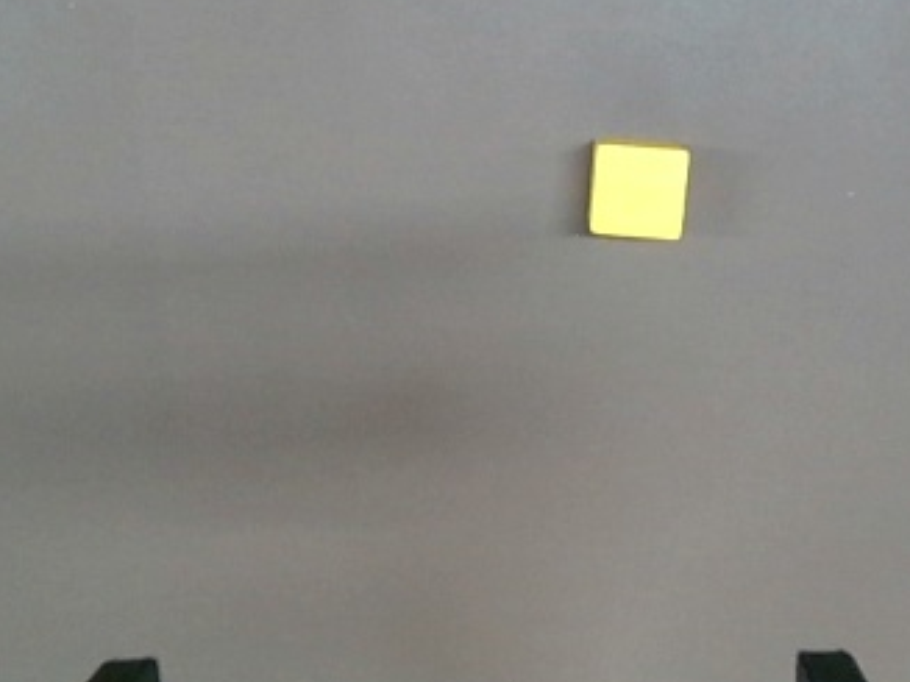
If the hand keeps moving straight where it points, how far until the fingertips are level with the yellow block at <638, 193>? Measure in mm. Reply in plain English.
The gripper's remaining advance to be level with the yellow block at <638, 193> is 427 millimeters.
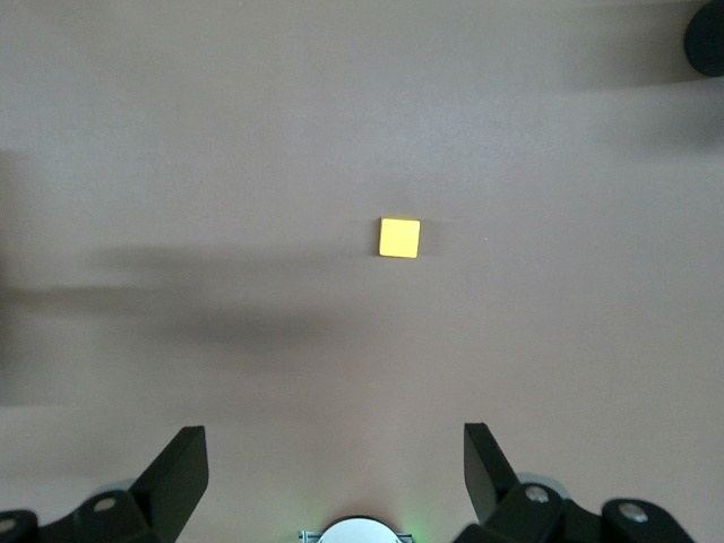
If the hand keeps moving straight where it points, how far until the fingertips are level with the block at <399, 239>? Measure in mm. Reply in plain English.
The gripper's remaining advance to be level with the block at <399, 239> is 426 millimeters.
